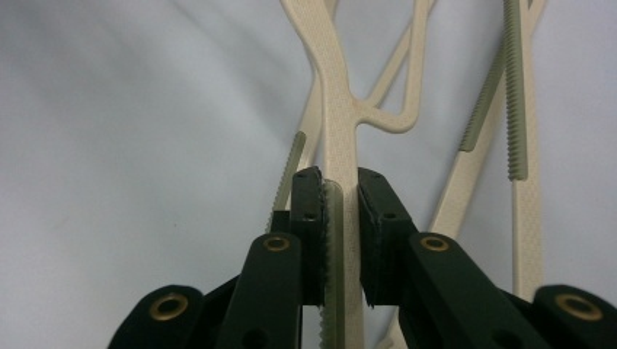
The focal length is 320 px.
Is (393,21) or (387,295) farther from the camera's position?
(393,21)

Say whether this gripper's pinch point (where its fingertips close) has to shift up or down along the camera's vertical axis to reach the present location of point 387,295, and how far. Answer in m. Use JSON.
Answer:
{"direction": "down", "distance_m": 0.021}

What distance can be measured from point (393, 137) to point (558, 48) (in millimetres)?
107

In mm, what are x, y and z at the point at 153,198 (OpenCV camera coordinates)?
(-73, 11, 149)

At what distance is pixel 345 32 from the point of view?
17.7 cm

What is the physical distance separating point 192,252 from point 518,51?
0.619ft

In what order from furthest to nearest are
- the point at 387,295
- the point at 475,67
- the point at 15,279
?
1. the point at 475,67
2. the point at 15,279
3. the point at 387,295

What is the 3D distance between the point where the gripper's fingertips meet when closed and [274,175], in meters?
0.047

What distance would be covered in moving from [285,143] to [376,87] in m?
0.055

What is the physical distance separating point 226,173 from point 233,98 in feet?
0.138

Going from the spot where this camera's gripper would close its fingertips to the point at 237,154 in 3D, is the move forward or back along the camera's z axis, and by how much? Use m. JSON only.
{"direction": "forward", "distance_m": 0.043}

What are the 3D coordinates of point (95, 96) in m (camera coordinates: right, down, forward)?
(-0.114, -0.042, 0.168)

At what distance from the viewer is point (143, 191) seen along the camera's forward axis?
151 millimetres

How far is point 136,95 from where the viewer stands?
0.551ft

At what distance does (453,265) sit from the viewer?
6.3cm

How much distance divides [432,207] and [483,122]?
0.159 feet

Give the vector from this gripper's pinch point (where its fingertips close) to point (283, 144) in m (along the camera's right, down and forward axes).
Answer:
(-0.021, -0.023, 0.044)

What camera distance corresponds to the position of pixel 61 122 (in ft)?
0.537

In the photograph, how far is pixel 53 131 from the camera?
162 mm

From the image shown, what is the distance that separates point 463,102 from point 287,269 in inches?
5.54

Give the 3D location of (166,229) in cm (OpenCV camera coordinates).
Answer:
(-6.5, 2.5, 14.5)

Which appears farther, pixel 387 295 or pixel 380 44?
pixel 380 44

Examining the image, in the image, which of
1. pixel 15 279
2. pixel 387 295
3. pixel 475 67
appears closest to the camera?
pixel 387 295

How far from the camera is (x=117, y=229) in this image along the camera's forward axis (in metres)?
0.145

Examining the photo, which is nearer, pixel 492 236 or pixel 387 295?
pixel 387 295

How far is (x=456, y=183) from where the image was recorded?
14.5 centimetres

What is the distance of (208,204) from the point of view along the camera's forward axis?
0.148 metres
